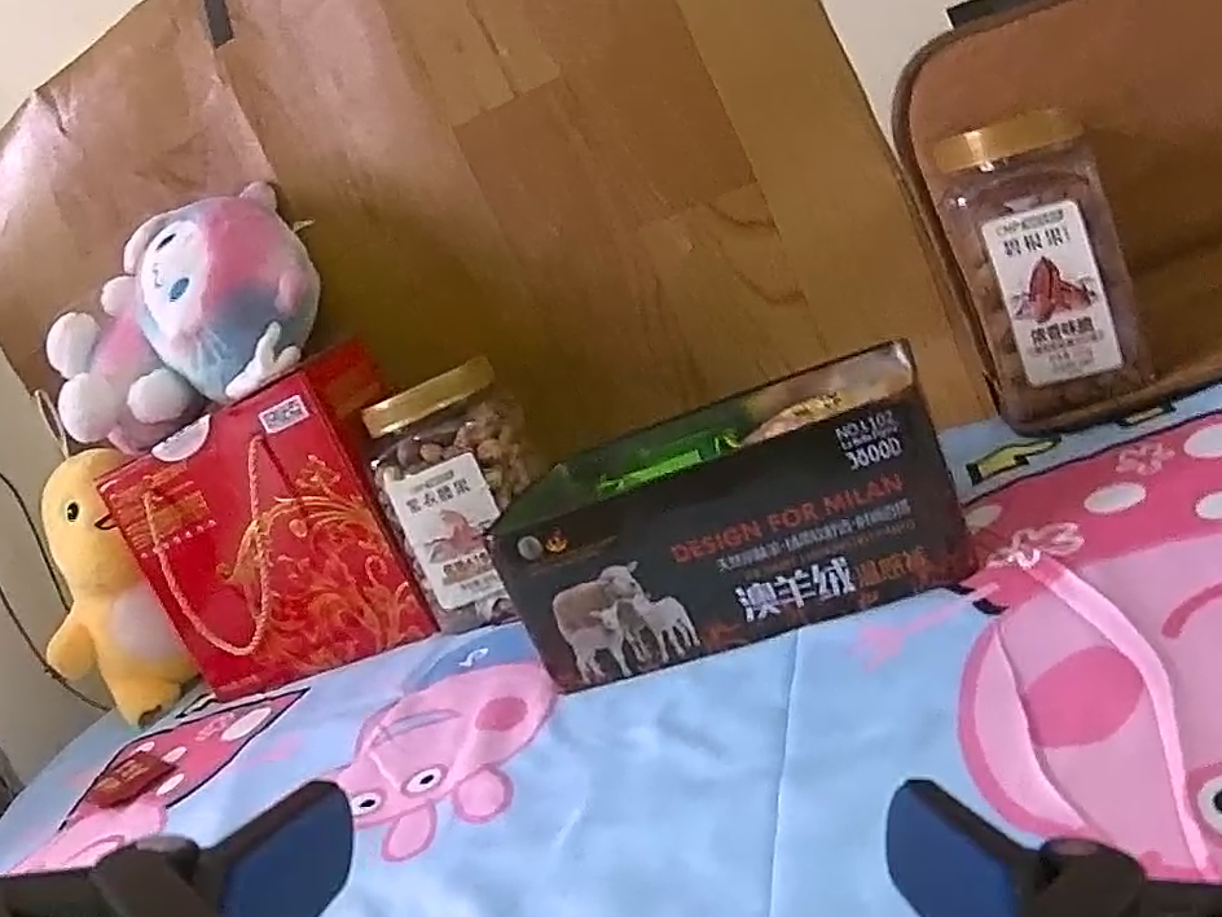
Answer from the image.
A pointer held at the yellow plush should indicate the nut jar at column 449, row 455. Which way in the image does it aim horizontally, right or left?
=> right
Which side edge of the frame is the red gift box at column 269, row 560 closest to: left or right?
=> left
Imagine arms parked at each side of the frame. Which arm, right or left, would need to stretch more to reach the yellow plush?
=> right
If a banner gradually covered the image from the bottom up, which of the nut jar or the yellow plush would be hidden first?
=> the yellow plush
